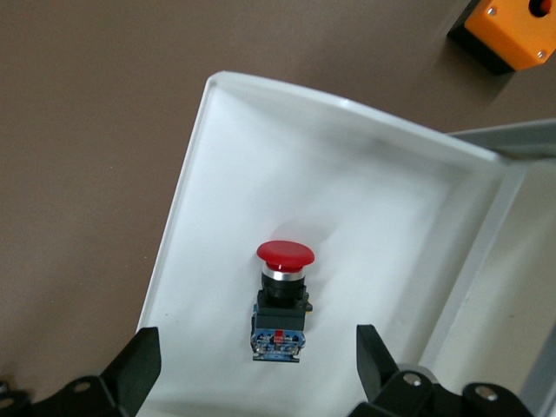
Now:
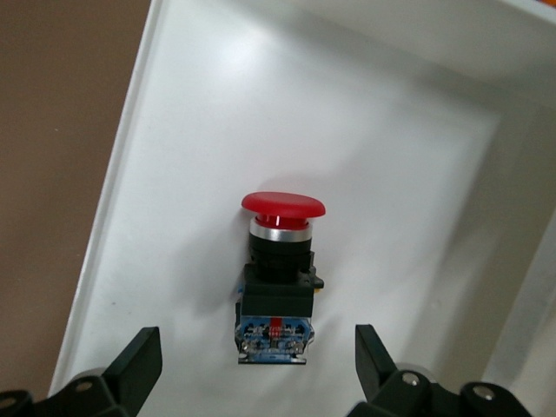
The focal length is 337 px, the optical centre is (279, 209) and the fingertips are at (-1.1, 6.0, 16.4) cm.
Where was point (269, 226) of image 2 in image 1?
[275, 269]
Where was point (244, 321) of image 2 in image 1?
[257, 331]
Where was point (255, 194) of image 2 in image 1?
[267, 244]
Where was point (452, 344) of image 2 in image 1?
[411, 351]
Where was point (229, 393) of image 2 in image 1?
[245, 380]
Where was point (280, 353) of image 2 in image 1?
[281, 354]
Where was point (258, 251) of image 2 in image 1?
[267, 285]
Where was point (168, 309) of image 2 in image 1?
[204, 320]
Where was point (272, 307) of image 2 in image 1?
[276, 323]
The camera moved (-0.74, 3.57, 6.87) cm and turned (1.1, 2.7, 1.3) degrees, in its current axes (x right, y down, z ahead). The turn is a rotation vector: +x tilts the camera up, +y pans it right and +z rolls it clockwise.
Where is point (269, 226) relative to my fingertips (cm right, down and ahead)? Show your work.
Same point in image 1: (275, 269)
Lens distortion: small
With the camera's turn undone = (275, 269) rotated by (-1.1, -2.7, -1.3) degrees = (260, 276)
Shift in y = 276 - 226 = 50 px
Pixels from centre = 276 - 209 = 67 px
Depth = (focal length * move down - pixels from centre * move ahead) / shift = (337 * 3.57 - 67 * 6.87) / 50 = (1203.09 - 460.29) / 50 = 742.8 / 50 = 14.9 cm
Right of the camera = (x - centre x) * depth / focal length = (269 - 279) * 14.9 / 337 = -0.4 cm
Down from the camera = (y - centre y) * depth / focal length = (226 - 209) * 14.9 / 337 = 0.8 cm
From the fingertips = (right, down, depth) - fingertips = (-0.4, 0.8, 14.9) - (-1.1, 6.0, 16.4) = (0.7, -5.2, -1.5) cm
Between the fingers? no
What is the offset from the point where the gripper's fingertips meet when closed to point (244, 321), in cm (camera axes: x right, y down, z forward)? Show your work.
Same point in image 1: (257, 331)
Lens distortion: small
With the camera's turn undone = (257, 331) rotated by (-1.1, -2.7, -1.3) degrees = (244, 340)
Shift in y = 340 - 321 = 19 px
Pixels from centre = 340 - 209 = 131 px
Depth = (focal length * move down - pixels from centre * move ahead) / shift = (337 * 3.57 - 131 * 6.87) / 19 = (1203.09 - 899.97) / 19 = 303.12 / 19 = 16.0 cm
Right of the camera = (x - centre x) * depth / focal length = (244 - 279) * 16.0 / 337 = -1.7 cm
Down from the camera = (y - centre y) * depth / focal length = (321 - 209) * 16.0 / 337 = 5.3 cm
From the fingertips = (right, down, depth) - fingertips = (-1.7, 5.3, 16.0) - (-1.1, 6.0, 16.4) = (-0.6, -0.7, -0.4) cm
Between the fingers? yes
